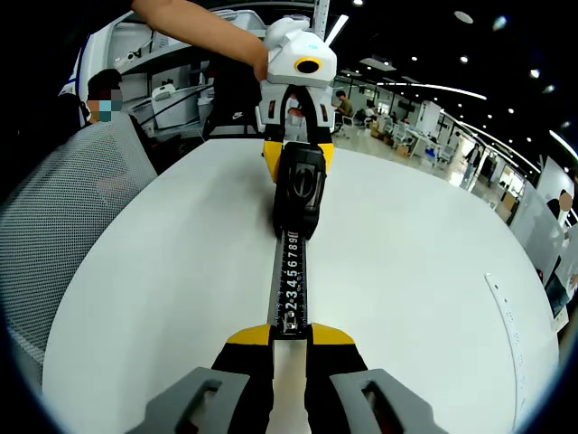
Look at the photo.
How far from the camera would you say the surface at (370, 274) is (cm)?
17.3cm

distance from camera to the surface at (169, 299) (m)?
0.127m

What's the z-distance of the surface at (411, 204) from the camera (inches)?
11.9in

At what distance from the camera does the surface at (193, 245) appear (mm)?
176mm

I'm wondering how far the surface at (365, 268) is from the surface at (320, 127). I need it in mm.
169mm

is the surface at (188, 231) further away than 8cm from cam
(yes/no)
yes

